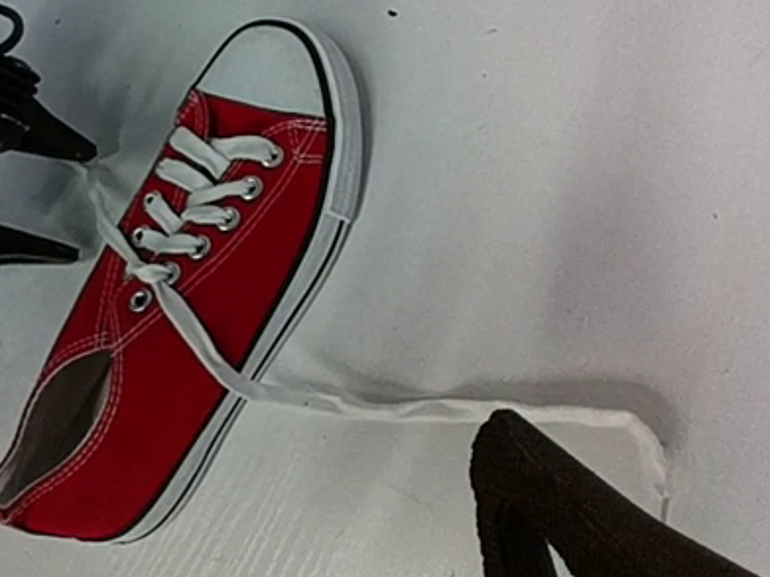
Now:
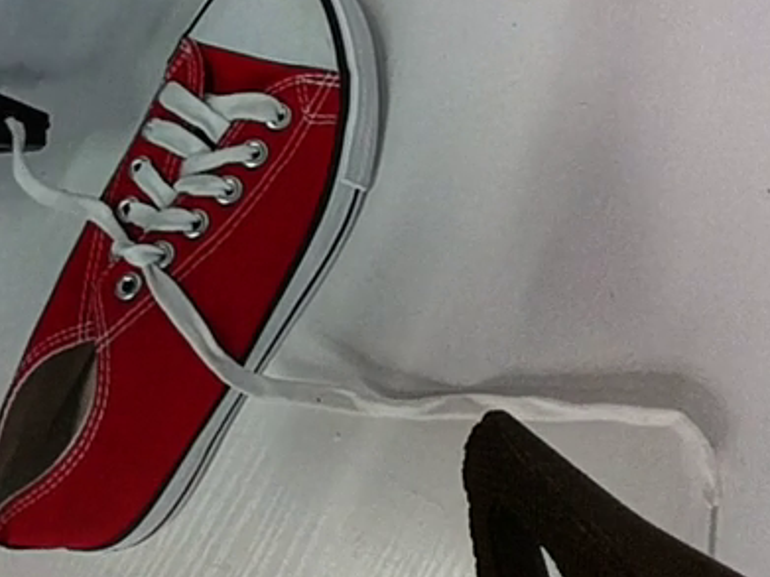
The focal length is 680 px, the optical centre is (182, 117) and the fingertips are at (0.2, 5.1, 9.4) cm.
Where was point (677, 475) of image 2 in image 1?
[634, 471]
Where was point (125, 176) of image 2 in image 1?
[138, 207]
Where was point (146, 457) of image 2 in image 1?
[153, 452]
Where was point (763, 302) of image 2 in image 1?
[710, 316]
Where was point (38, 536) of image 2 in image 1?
[53, 523]
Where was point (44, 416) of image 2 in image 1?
[63, 416]
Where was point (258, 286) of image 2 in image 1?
[254, 302]
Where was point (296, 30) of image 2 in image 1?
[289, 82]
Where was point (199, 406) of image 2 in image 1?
[201, 407]
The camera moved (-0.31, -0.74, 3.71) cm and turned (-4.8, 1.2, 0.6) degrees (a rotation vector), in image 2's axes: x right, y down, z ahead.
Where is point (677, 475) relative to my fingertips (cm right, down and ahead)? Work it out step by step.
Match in image 1: (634, 471)
Lens distortion: too large to triangulate
Depth ≈ 15.9 cm
Right of the camera ≈ 16.1 cm
Down from the camera ≈ 11.7 cm
Offset = (right, down, depth) - fingertips = (16.1, 11.7, 15.9) - (0.2, 5.1, 9.4) = (15.9, 6.6, 6.5) cm
Between the fingers? no
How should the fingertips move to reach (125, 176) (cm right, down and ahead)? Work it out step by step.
Match in image 1: (138, 207)
Lens distortion: small
With the camera's turn undone = (138, 207) rotated by (4.8, -1.2, -0.6) degrees = (125, 150)
Shift in y = 150 - 176 = -26 px
Pixels from centre = 150 - 117 = 33 px
Depth = (focal length * move down - pixels from centre * move ahead) / shift = (680 * (-0.74) - 33 * 3.71) / (-26) = (-503.2 - 122.43) / (-26) = -625.63 / (-26) = 24.1 cm
Right of the camera = (x - centre x) * depth / focal length = (125 - 182) * 24.1 / 680 = -2.0 cm
Down from the camera = (y - centre y) * depth / focal length = (176 - 117) * 24.1 / 680 = 2.1 cm
Offset = (right, down, depth) - fingertips = (-2.0, 2.1, 24.1) - (0.2, 5.1, 9.4) = (-2.2, -3.0, 14.7) cm
Between the fingers? no
